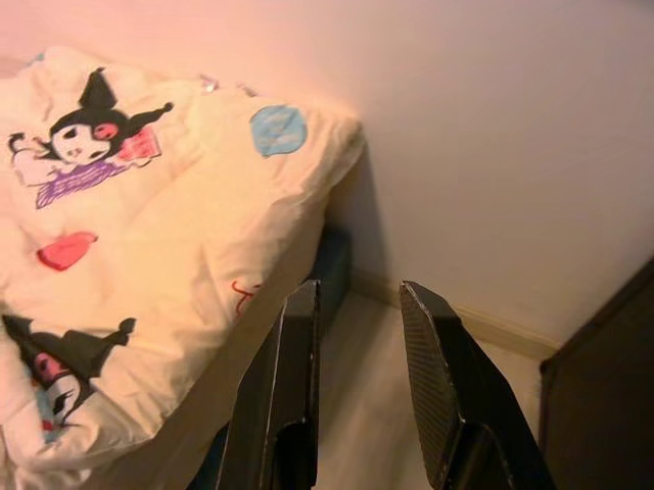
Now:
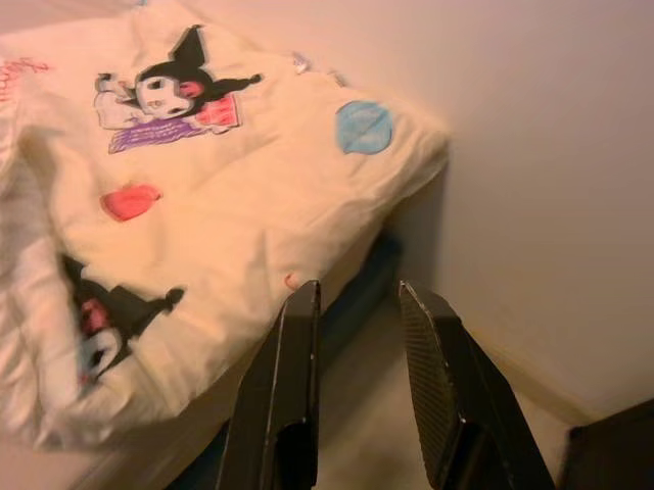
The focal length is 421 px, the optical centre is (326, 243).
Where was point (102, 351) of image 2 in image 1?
[65, 394]
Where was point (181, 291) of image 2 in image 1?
[132, 320]
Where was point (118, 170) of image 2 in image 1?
[48, 224]
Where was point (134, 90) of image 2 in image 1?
[50, 143]
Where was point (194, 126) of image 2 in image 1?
[117, 164]
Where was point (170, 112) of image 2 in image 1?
[90, 157]
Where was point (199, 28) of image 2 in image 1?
[103, 70]
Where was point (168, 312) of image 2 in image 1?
[123, 343]
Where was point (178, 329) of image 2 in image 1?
[136, 356]
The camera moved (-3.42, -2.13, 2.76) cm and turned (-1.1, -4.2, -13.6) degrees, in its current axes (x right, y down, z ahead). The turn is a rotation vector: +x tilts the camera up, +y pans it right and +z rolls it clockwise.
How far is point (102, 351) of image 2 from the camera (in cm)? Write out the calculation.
In image 1: (65, 394)
Lens distortion: small
Without the rotation = (65, 394) rotated by (1.1, 4.2, 13.6) degrees = (82, 320)
Parallax in y = 320 − 351 = -31 px
Pixels from centre = 320 − 243 = 77 px
Depth = (focal length × move down − pixels from centre × move ahead) ÷ parallax = (421 × (-2.13) − 77 × 2.76) ÷ (-31) = (-896.73 − 212.52) ÷ (-31) = -1109.25 ÷ (-31) = 35.8 cm
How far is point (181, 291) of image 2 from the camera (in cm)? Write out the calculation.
In image 1: (132, 320)
Lens distortion: small
Without the rotation = (132, 320) rotated by (1.1, 4.2, 13.6) degrees = (157, 267)
Parallax in x = 157 − 181 = -24 px
Pixels from centre = 157 − 326 = -169 px
Depth = (focal length × move right − pixels from centre × move ahead) ÷ parallax = (421 × (-3.42) − (-169) × 2.76) ÷ (-24) = (-1439.82 − (-466.44)) ÷ (-24) = -973.38 ÷ (-24) = 40.6 cm
